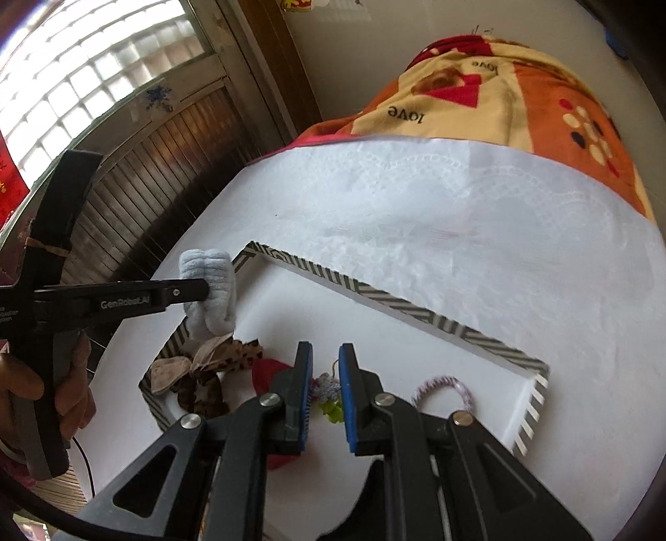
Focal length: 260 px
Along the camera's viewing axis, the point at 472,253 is 225 mm out.
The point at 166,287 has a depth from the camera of 130 mm.
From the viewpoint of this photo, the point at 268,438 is 63 mm away.
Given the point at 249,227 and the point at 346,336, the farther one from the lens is the point at 249,227.
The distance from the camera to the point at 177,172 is 455 mm.
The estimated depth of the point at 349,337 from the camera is 228 mm.
